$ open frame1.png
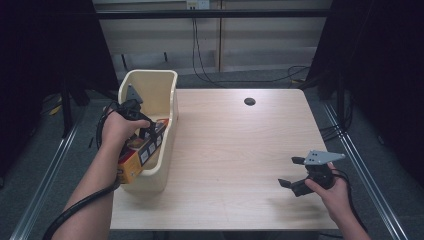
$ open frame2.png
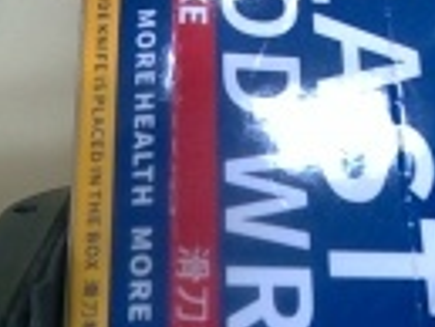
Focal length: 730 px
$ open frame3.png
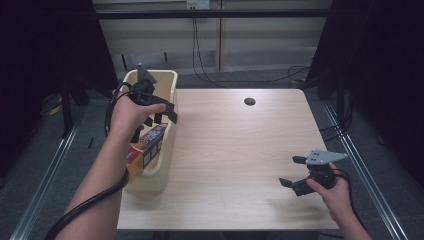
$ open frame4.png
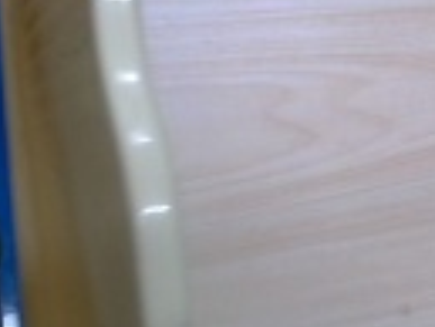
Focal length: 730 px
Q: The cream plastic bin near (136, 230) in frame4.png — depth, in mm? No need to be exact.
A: 140 mm
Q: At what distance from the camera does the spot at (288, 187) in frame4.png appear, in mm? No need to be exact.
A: 322 mm
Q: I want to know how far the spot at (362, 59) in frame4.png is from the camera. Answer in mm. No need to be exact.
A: 335 mm
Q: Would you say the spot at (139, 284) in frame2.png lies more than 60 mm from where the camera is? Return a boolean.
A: True
